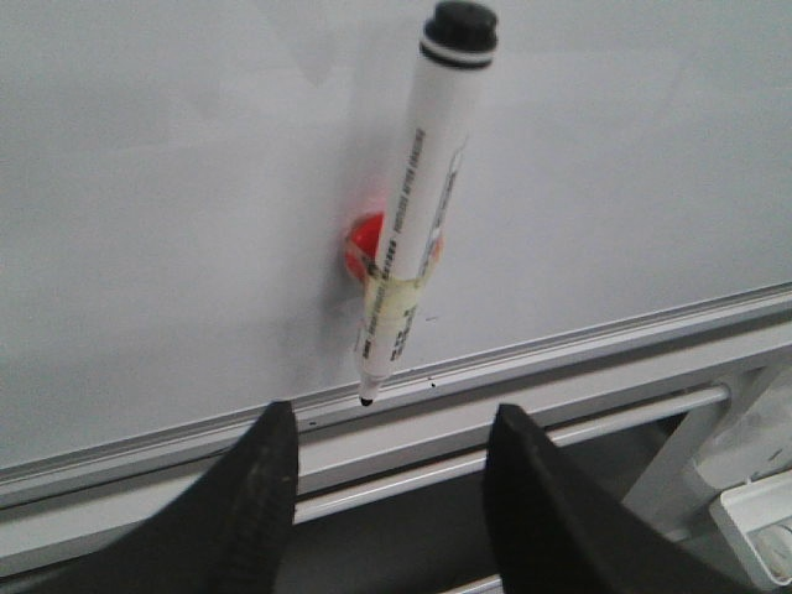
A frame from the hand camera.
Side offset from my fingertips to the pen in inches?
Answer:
right by 0.5
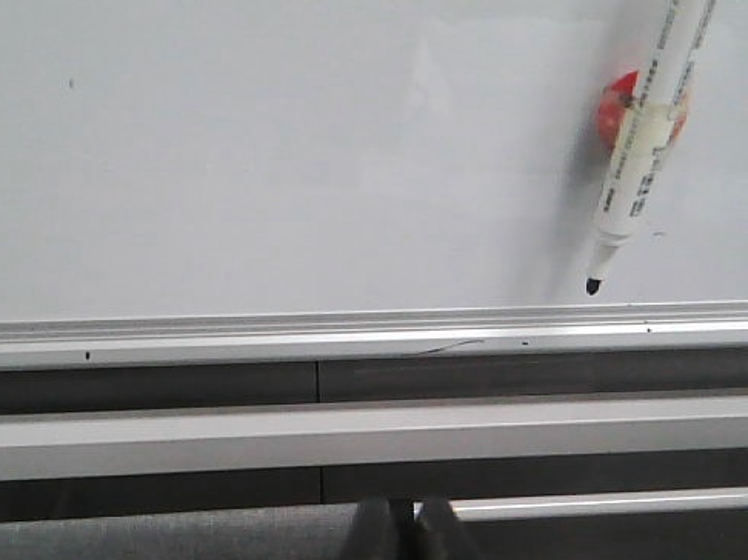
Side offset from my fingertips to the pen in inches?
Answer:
right by 3.0
